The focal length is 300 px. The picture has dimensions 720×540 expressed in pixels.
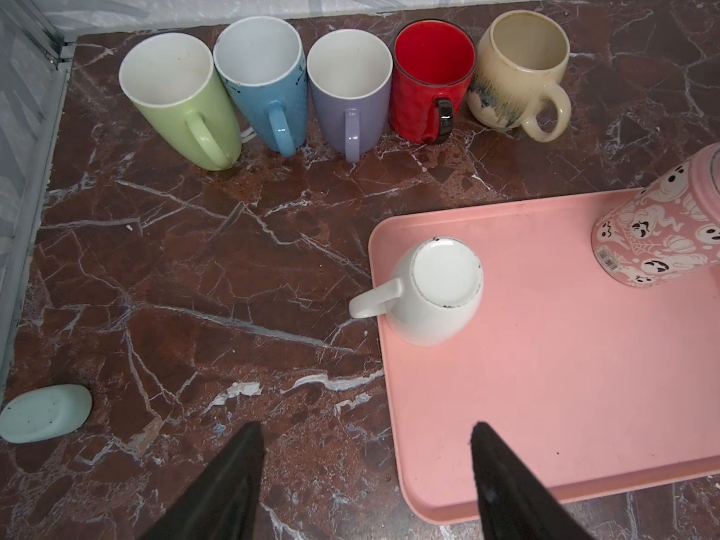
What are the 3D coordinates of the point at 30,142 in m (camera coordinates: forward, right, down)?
(0.431, -0.452, -0.164)

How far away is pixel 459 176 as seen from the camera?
36.4 centimetres

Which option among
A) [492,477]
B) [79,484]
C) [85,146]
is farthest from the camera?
[85,146]

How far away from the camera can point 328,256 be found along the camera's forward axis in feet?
1.094

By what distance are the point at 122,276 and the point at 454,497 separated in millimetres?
384

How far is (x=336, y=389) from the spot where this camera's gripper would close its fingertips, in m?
0.208

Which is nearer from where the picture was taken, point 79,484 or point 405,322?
point 405,322

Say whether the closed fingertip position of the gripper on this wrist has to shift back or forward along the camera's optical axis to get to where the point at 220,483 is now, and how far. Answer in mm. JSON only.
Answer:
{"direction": "back", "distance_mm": 25}

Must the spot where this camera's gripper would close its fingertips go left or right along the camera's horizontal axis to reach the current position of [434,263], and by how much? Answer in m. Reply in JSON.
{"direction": "right", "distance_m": 0.051}

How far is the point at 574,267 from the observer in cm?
32.5

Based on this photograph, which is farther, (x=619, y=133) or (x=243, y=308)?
(x=619, y=133)

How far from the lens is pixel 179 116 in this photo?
274mm

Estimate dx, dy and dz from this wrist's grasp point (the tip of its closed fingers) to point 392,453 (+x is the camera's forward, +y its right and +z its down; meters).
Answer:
(0.181, 0.027, 0.107)

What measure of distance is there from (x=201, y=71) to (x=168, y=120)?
0.220 ft

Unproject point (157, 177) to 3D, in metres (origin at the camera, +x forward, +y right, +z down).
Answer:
(0.363, -0.237, -0.101)

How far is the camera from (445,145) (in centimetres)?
37.7

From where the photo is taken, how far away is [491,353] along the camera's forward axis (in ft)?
0.981

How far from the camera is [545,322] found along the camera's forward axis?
30.8cm

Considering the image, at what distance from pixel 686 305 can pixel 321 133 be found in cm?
45.1

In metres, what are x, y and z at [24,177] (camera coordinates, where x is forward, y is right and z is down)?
(0.418, -0.445, -0.115)

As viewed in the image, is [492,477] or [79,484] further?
[79,484]

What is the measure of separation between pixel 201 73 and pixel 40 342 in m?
0.295

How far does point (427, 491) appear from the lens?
0.869 feet

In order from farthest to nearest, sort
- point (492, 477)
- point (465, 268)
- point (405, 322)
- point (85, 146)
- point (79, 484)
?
point (85, 146), point (79, 484), point (405, 322), point (465, 268), point (492, 477)

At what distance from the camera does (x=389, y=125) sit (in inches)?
15.22

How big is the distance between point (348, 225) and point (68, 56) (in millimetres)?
470

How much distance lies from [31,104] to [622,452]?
0.813m
